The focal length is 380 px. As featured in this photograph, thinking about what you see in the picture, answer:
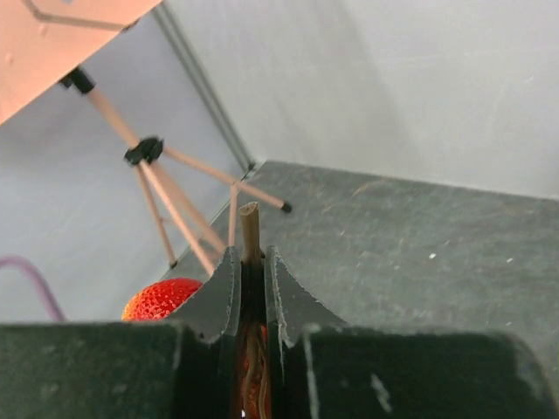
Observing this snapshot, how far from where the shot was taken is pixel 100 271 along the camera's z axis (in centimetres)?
74.6

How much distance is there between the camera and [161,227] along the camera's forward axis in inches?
27.80

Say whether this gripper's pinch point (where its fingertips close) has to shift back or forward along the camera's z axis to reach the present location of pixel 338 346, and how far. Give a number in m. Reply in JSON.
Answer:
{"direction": "back", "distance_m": 0.116}

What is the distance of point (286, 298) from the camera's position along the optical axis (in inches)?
3.59

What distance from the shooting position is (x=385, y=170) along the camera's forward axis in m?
0.733

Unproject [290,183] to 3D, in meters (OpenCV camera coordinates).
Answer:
(0.023, -0.057, 0.837)

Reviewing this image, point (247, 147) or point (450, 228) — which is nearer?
point (450, 228)

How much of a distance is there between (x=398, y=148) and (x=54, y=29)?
1.774 feet

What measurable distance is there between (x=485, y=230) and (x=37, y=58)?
64.0 cm

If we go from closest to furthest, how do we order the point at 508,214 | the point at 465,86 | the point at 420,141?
the point at 465,86 → the point at 508,214 → the point at 420,141

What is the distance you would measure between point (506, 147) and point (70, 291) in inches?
31.07

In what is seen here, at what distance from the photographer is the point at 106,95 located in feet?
2.274

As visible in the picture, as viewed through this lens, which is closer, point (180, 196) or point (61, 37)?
point (61, 37)

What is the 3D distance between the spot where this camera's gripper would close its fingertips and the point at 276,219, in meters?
0.623

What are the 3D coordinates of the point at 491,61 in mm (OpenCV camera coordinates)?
(266, -186, 486)

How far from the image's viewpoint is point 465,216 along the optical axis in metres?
0.609

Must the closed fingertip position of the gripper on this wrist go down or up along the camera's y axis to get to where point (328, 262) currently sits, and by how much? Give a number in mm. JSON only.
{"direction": "down", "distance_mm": 72}

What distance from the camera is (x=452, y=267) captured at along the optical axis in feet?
1.823

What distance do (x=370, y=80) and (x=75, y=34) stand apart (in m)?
0.422

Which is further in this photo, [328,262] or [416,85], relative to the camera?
[328,262]

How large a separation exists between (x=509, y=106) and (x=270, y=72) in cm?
40.0

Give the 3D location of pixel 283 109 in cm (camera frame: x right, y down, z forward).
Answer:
(0.7, -20.5, 77.4)

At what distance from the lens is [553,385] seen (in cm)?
41.7

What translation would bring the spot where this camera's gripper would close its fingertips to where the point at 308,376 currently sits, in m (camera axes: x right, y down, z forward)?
(0.012, -0.003, -0.117)

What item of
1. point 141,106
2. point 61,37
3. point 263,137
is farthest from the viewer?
point 263,137

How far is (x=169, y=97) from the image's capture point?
790mm

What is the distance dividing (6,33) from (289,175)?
1.884 ft
